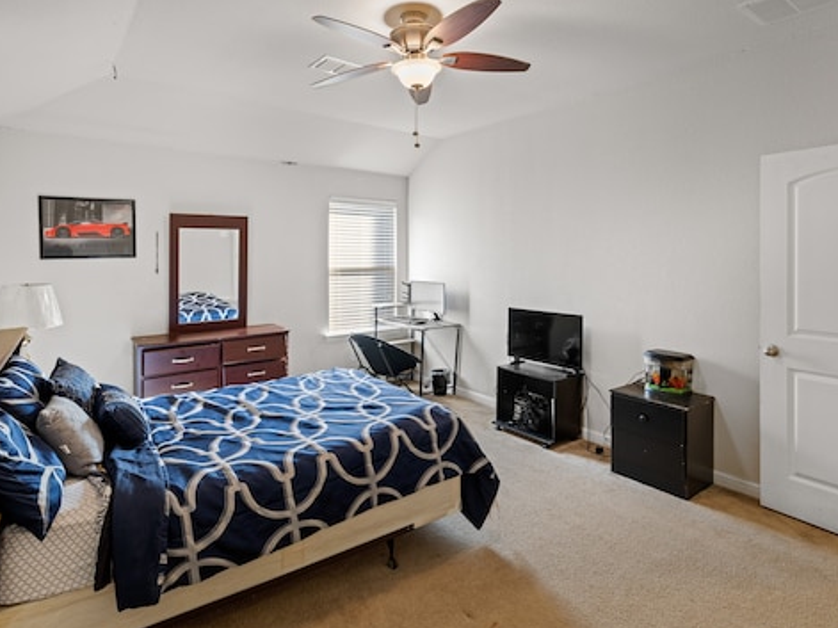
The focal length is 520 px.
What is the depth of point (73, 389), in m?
2.537
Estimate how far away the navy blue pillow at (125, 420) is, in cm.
228.9
